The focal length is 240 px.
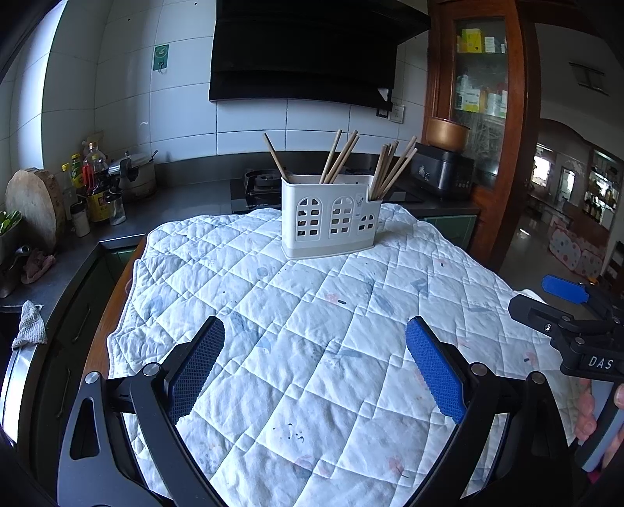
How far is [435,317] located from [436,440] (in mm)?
198

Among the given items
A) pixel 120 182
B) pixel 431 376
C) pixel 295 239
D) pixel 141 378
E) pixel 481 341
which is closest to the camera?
pixel 141 378

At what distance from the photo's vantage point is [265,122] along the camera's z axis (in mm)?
991

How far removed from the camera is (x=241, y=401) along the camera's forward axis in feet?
0.678

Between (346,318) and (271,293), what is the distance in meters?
0.119

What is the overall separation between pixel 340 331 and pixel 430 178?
0.963 meters

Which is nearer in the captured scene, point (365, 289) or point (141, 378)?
point (141, 378)

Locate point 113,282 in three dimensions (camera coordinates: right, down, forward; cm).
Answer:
(-64.8, 9.9, 57.1)

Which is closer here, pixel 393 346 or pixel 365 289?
pixel 393 346

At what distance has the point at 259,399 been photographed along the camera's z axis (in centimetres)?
21.1

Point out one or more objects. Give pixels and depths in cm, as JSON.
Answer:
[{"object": "quilt", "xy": [312, 312], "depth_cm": 33.1}, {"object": "worktop", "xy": [114, 317], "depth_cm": 27.6}]

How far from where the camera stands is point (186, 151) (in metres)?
0.928

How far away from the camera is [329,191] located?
39.6cm

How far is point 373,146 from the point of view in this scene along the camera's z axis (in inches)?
48.15

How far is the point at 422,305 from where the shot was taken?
0.354m

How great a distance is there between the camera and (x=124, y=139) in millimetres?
766

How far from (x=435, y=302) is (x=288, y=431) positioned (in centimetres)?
30.0

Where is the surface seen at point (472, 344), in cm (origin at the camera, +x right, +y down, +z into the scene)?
(22.8, 13.3, 27.6)
